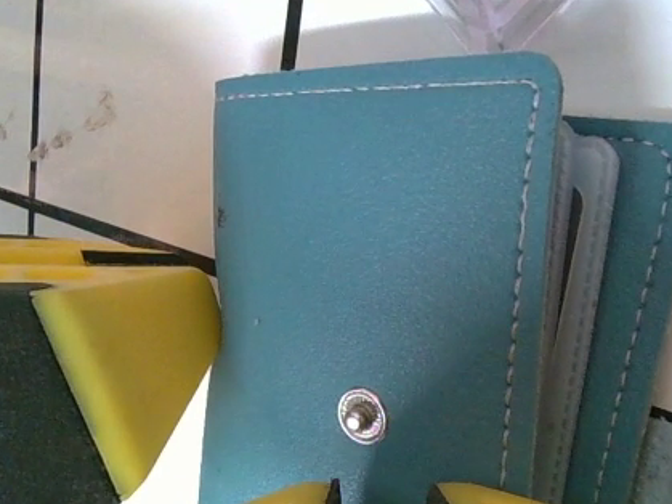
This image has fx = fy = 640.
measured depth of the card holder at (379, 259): 9 centimeters
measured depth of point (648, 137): 8 centimeters
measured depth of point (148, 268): 12 centimeters
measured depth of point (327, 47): 12 centimeters
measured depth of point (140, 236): 16 centimeters
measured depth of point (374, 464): 10 centimeters
